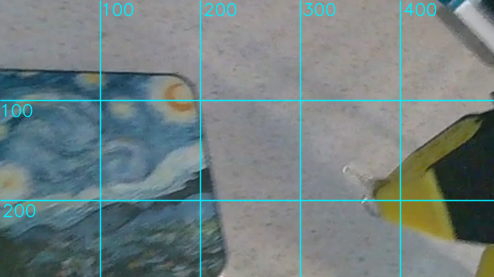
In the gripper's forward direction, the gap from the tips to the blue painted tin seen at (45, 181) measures 14.2 centimetres.
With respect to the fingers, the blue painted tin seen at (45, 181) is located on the left.
